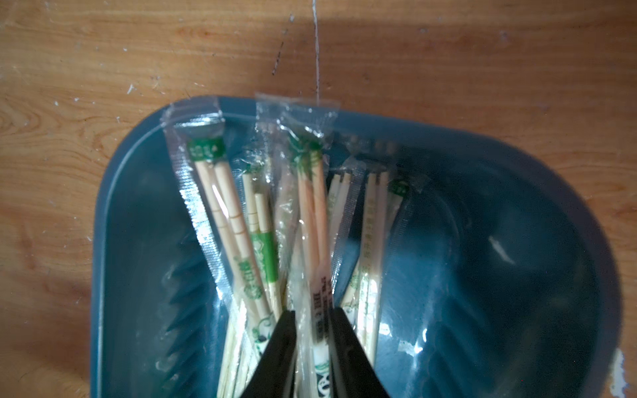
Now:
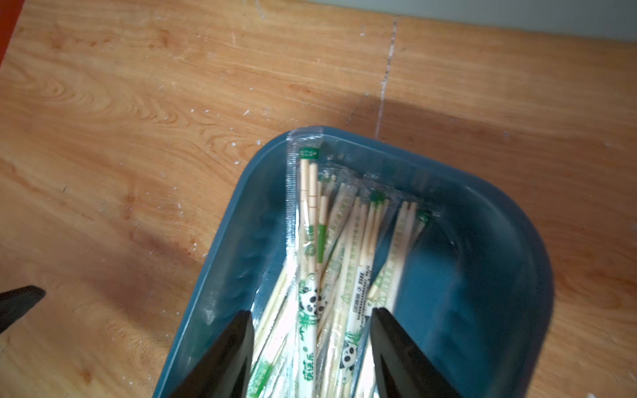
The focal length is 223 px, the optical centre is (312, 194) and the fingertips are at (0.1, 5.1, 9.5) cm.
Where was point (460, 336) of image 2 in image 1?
[460, 329]
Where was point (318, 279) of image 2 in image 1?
[277, 312]
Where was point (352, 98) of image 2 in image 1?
[272, 30]
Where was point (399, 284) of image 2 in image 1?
[379, 284]
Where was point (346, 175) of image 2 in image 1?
[283, 155]
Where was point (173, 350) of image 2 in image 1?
out of view
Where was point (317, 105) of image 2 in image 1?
[225, 54]
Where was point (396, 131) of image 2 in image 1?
[344, 68]
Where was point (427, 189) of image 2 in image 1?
[398, 152]
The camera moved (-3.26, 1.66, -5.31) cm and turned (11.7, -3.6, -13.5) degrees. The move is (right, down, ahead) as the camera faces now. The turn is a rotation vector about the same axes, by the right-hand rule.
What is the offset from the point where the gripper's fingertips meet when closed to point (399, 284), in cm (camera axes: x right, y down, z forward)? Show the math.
Match in image 1: (379, 284)
Lens distortion: small
Corrected for the turn = (379, 284) rotated by (-11.7, 3.6, 13.5) degrees = (372, 362)
Parallax in y = 362 - 284 = 78 px
Pixels from centre = 362 - 194 = 168 px
Depth = (focal length * move down - pixels from centre * move ahead) / parallax = (223 * 1.66 - 168 * (-5.31)) / 78 = (370.18 - (-892.08)) / 78 = 1262.26 / 78 = 16.2 cm
Right of the camera ~ 6.4 cm
Down from the camera ~ 6.1 cm
Offset = (right, down, depth) - fingertips = (6.4, 6.1, 16.2) - (0.1, 5.1, 9.5) = (6.3, 1.0, 6.7) cm
If I closed now, would that point be between the fingertips? no
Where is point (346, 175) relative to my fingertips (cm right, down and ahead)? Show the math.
Match in image 1: (283, 155)
Lens distortion: small
Corrected for the turn = (283, 155) rotated by (-11.7, 3.6, 13.5) degrees = (302, 197)
Parallax in x = 302 - 346 = -44 px
Pixels from centre = 302 - 312 = -10 px
Depth = (focal length * move right - pixels from centre * move ahead) / parallax = (223 * (-3.26) - (-10) * (-5.31)) / (-44) = (-726.98 - 53.1) / (-44) = -780.08 / (-44) = 17.7 cm
Right of the camera = (x - centre x) * depth / focal length = (346 - 312) * 17.7 / 223 = 2.7 cm
Down from the camera = (y - centre y) * depth / focal length = (175 - 194) * 17.7 / 223 = -1.5 cm
Offset = (right, down, depth) - fingertips = (2.7, -1.5, 17.7) - (0.1, 5.1, 9.5) = (2.6, -6.6, 8.2) cm
If I closed now, would that point be between the fingertips? no
